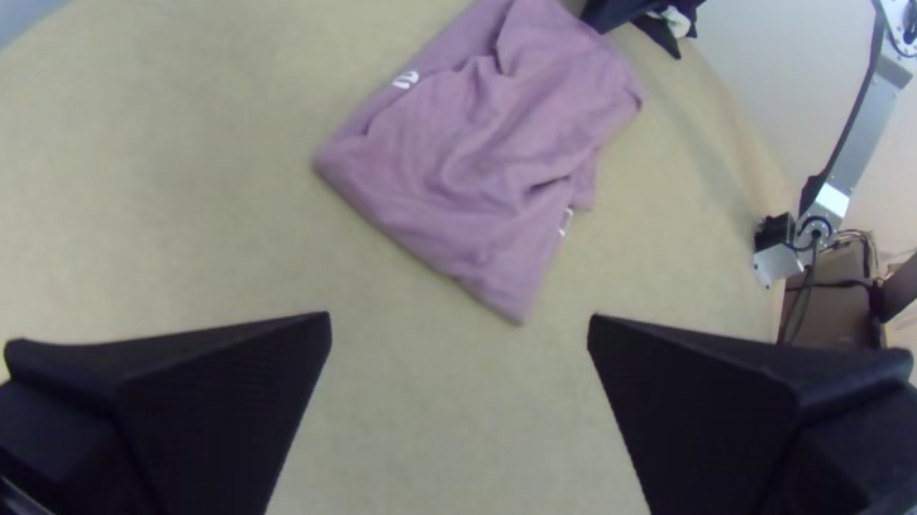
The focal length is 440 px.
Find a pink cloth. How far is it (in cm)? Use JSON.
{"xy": [457, 160], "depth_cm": 30.4}
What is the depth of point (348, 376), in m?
0.226
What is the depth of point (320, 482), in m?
0.197
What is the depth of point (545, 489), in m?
0.251
